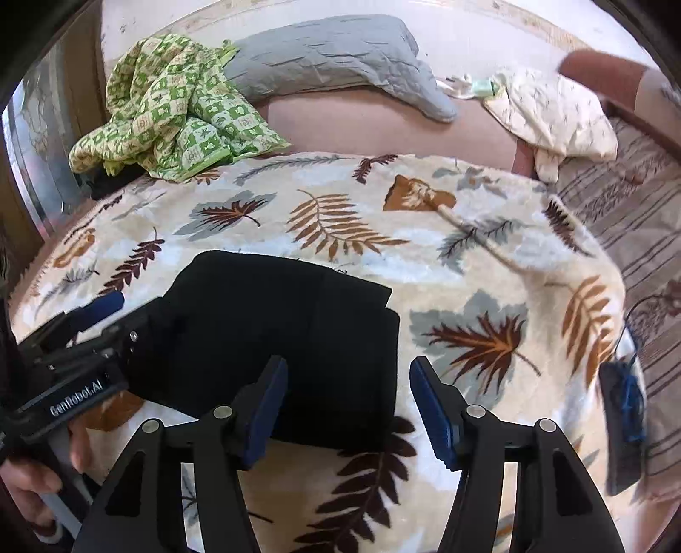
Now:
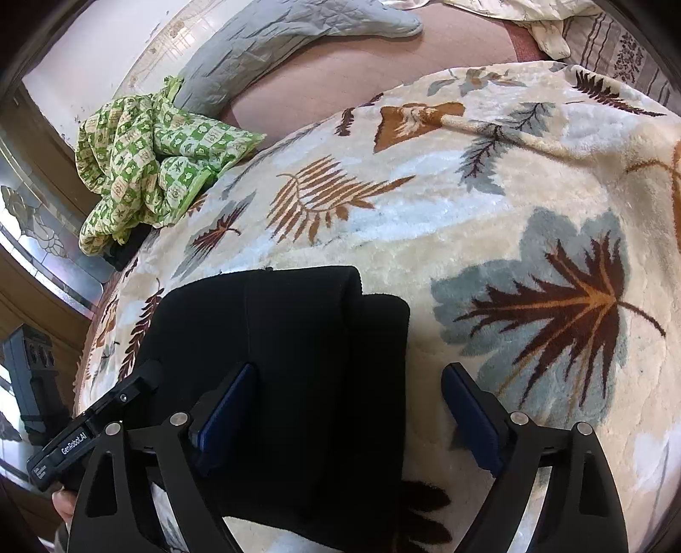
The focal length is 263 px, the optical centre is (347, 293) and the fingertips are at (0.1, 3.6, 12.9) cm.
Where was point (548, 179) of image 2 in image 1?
[493, 275]
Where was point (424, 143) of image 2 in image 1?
[421, 219]
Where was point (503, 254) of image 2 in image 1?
[454, 308]
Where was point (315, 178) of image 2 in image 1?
[334, 209]
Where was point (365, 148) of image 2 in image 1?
[376, 202]
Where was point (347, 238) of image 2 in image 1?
[359, 267]
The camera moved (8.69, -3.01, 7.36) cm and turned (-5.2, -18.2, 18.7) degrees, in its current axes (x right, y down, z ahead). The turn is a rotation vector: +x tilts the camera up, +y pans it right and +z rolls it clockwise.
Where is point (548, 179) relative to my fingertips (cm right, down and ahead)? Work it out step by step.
In image 1: (493, 275)
Lens distortion: too large to triangulate
Depth ≈ 13.8 cm
Right of the camera ≈ 14.9 cm
Down from the camera ≈ -8.4 cm
From the fingertips = (right, down, depth) - fingertips = (14.9, -8.4, 13.8) - (0.1, 3.6, 12.9) = (14.8, -12.0, 0.9) cm
Is that point where the fingertips would close? no
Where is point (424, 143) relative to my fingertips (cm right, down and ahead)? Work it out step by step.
In image 1: (421, 219)
Lens distortion: too large to triangulate
Depth ≈ 22.8 cm
Right of the camera ≈ 7.9 cm
Down from the camera ≈ -15.2 cm
From the fingertips = (right, down, depth) - fingertips = (7.9, -15.2, 22.8) - (0.1, 3.6, 12.9) = (7.8, -18.8, 9.9) cm
Is that point where the fingertips would close? no
